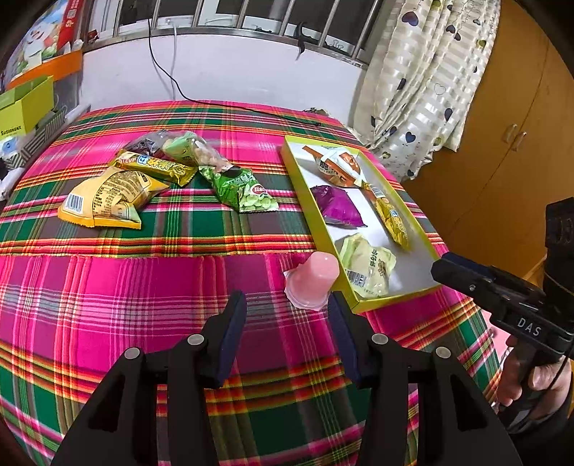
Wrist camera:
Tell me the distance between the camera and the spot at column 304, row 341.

163 mm

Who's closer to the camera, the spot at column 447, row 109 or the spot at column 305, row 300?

The spot at column 305, row 300

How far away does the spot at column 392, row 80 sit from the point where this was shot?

587 mm

